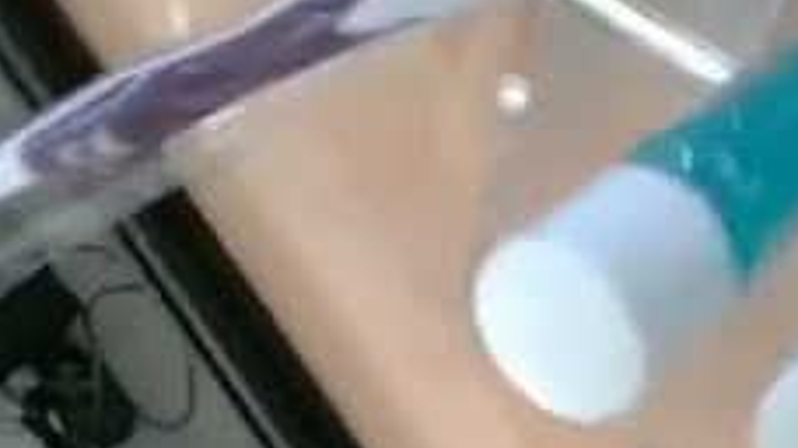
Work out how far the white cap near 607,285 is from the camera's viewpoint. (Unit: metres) 0.112 metres
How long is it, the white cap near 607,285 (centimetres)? 2.8 centimetres
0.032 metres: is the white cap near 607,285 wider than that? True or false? false
